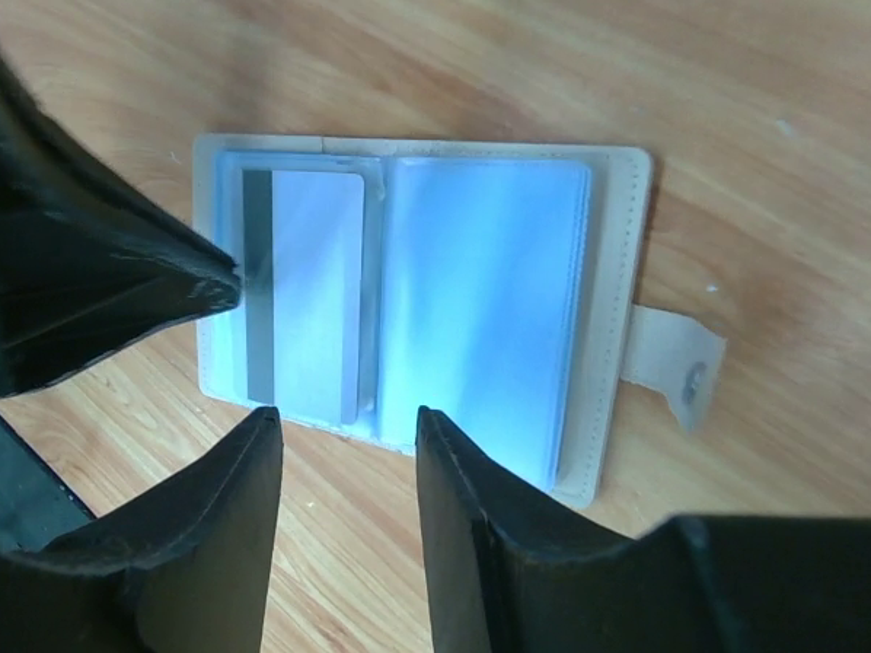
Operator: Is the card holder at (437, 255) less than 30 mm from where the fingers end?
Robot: nope
